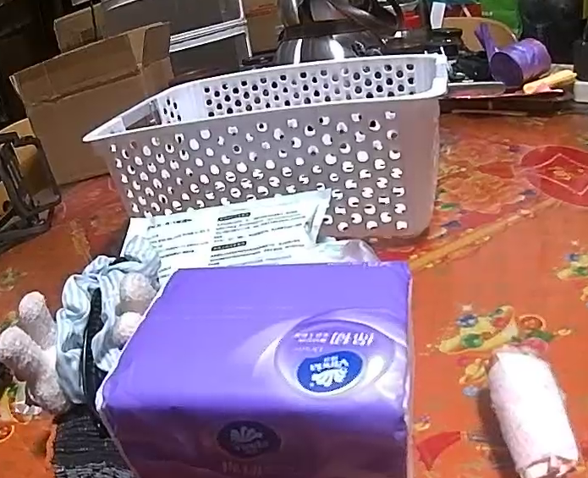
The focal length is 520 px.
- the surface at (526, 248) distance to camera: 37.6 centimeters
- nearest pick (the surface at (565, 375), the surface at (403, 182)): the surface at (565, 375)
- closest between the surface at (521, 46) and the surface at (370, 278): the surface at (370, 278)
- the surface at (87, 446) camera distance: 24.1 centimeters
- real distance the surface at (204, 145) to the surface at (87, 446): 23.5 centimeters
